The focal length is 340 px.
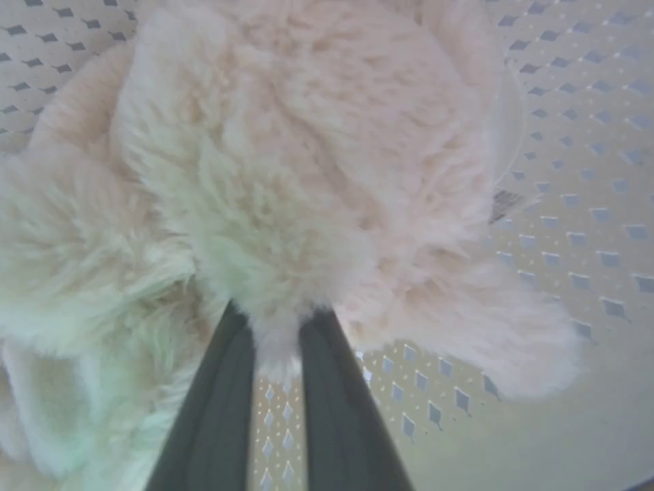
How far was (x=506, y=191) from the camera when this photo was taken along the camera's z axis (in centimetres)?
18.7

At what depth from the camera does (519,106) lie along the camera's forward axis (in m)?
0.18

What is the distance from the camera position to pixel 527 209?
17.9 cm

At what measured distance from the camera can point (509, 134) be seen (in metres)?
0.19

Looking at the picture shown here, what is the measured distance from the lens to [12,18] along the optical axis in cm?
9.8

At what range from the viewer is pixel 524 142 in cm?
18.2

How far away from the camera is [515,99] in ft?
0.58

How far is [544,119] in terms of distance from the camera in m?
0.18
